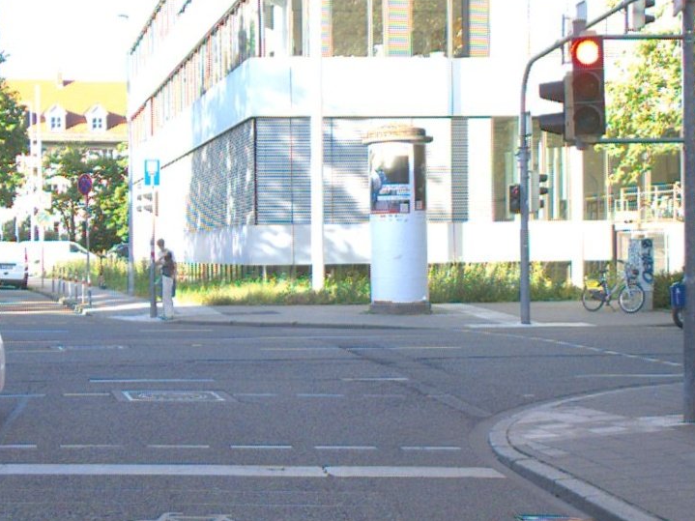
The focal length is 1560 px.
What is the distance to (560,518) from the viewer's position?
32.4 ft

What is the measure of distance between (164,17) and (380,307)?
40.2 metres

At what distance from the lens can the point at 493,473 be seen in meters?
11.5

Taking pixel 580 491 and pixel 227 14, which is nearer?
pixel 580 491

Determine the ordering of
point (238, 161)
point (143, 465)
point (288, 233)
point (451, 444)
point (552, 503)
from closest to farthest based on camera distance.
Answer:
point (552, 503)
point (143, 465)
point (451, 444)
point (288, 233)
point (238, 161)

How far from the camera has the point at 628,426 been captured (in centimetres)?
1358

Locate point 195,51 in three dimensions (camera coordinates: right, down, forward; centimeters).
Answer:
(-604, -790, 6169)

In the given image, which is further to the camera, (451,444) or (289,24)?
(289,24)

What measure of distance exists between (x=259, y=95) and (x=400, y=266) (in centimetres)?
1216

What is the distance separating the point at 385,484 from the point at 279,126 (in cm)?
3683

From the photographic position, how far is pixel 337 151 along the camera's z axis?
1874 inches

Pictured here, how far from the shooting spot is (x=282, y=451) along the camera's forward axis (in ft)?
40.2

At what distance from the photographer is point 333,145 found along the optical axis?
47.5 meters

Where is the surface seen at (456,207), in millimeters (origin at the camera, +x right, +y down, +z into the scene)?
(3325, -1543, 48327)

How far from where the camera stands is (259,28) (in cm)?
4717

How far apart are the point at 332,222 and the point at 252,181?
2.67m

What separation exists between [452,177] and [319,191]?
637 cm

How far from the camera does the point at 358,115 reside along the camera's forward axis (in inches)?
1876

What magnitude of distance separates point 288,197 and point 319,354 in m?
24.7

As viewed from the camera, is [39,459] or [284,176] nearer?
[39,459]

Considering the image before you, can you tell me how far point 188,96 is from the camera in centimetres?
6414

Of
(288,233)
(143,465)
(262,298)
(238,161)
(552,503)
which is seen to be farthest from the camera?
(238,161)

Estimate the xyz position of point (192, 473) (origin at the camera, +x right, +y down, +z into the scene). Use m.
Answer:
(-1.09, 1.43, 10.96)
